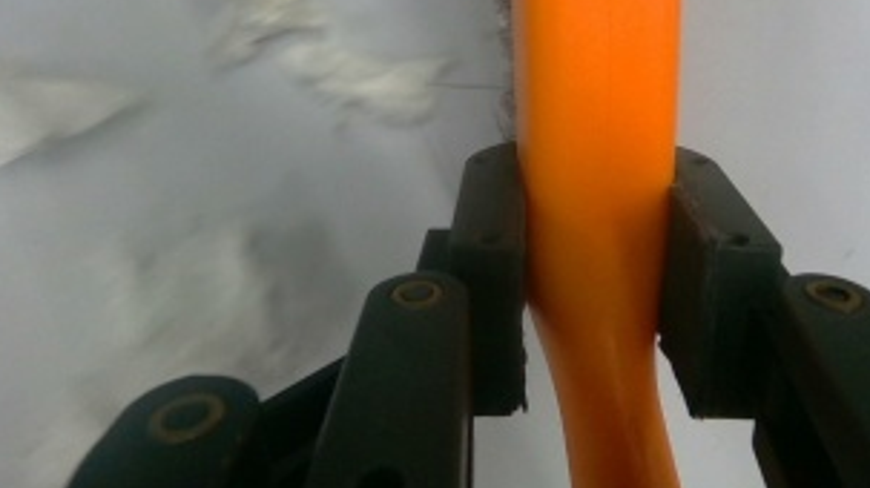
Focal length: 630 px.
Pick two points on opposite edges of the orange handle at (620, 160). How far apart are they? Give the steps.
Actual size ≈ 2.1 cm
Endpoints: (524, 160), (673, 160)
Apparent size = 673 - 524 = 149 px
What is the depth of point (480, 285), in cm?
7.6
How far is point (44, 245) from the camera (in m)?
0.159
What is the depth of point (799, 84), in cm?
18.6
